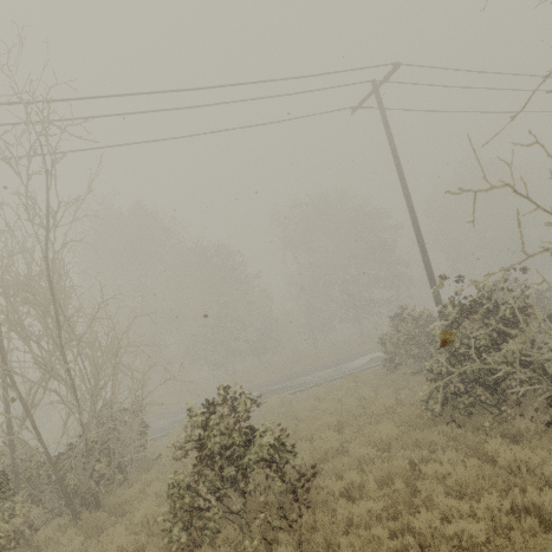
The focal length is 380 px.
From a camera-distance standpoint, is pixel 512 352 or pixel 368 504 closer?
pixel 368 504

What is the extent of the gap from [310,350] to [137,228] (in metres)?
21.0

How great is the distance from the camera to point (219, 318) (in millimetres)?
32954

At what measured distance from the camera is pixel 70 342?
1149 centimetres

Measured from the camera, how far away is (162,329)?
103 feet

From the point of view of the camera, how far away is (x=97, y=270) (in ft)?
109

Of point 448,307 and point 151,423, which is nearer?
point 448,307

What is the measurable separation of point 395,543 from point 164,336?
1067 inches

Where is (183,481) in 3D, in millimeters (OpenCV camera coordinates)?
(-1751, 3879, 6766)

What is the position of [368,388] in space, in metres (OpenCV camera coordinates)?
(3.76, 4.73, 15.99)

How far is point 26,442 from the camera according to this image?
27.7 feet

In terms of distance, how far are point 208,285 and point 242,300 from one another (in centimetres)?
503

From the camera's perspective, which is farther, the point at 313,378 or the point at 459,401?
the point at 313,378

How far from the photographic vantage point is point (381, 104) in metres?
16.0

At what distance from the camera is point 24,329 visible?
31.5ft

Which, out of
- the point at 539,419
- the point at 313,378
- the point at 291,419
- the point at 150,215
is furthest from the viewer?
the point at 150,215

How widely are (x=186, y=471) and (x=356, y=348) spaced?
24.5 meters

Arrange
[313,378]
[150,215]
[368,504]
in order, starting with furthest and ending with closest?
1. [150,215]
2. [313,378]
3. [368,504]

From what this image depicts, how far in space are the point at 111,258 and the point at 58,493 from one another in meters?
22.8
